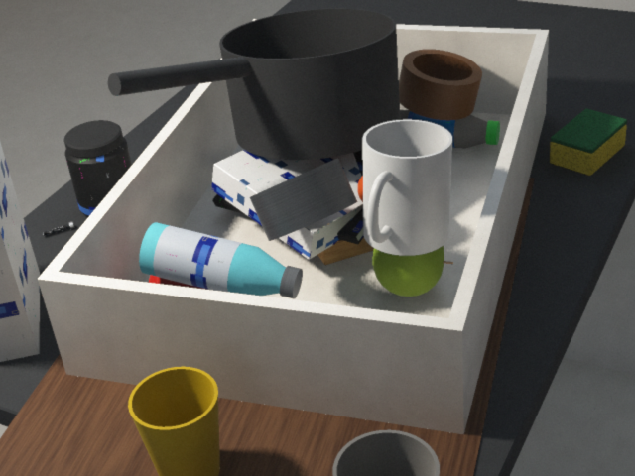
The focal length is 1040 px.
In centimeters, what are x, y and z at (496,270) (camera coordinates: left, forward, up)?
(-17.9, 103.9, -3.2)

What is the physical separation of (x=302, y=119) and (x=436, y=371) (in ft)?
1.153

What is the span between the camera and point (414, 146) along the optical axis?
1.037 m

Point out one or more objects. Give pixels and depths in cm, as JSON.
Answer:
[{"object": "mug", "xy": [407, 186], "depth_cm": 97.0}, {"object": "pot", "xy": [298, 89], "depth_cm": 110.2}]

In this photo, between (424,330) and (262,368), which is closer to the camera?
(424,330)

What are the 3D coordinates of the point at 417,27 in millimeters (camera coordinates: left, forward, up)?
(-130, 1362, 276)

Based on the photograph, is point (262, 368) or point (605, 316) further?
point (605, 316)

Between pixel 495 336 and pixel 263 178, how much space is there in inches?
12.21

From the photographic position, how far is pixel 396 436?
2.620 feet

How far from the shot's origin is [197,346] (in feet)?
3.152

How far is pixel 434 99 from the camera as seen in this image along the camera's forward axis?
127.3 centimetres

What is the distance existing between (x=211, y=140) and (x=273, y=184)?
190mm

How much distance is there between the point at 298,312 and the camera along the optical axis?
2.950ft

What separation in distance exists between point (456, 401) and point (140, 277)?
0.410 m

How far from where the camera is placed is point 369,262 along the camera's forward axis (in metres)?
1.144

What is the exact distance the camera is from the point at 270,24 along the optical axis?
125.5cm

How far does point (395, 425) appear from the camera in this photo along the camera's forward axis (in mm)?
941

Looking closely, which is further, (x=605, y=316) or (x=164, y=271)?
(x=605, y=316)
